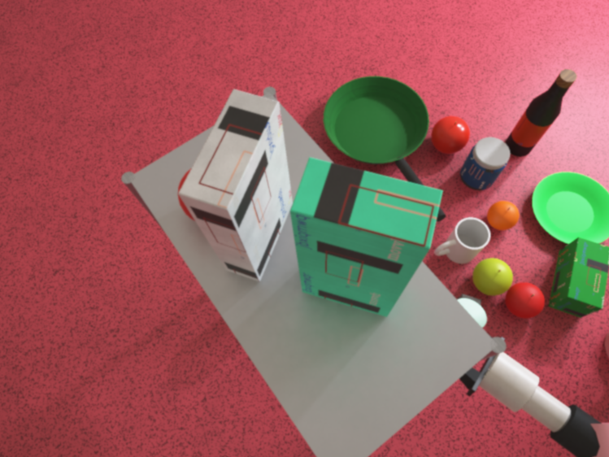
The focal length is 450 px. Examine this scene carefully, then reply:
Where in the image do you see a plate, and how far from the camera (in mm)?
(575, 207), 976 mm

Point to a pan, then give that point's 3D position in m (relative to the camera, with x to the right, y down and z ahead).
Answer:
(378,123), at (0.175, -0.250, 1.078)

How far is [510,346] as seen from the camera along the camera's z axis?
87.2 centimetres

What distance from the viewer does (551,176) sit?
986mm

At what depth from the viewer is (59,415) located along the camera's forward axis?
33.55 inches

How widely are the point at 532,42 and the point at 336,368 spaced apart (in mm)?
1108

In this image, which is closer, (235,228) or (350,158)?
(235,228)

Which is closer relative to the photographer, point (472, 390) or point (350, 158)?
point (472, 390)

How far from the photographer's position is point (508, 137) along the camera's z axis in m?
1.03

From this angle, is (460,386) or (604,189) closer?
(460,386)

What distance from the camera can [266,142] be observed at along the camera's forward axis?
0.33 metres

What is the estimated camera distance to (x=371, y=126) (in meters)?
1.07

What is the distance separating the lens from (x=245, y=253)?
0.38 metres

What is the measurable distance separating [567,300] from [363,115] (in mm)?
586

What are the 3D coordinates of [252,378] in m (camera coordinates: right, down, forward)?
(-0.099, 0.286, 0.866)

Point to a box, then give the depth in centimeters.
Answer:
(241,184), 30.9 centimeters

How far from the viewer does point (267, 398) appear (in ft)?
2.79

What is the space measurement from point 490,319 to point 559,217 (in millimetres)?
281

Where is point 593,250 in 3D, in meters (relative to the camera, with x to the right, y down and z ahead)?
(0.550, 0.041, 0.861)

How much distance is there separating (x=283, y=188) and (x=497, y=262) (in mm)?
604
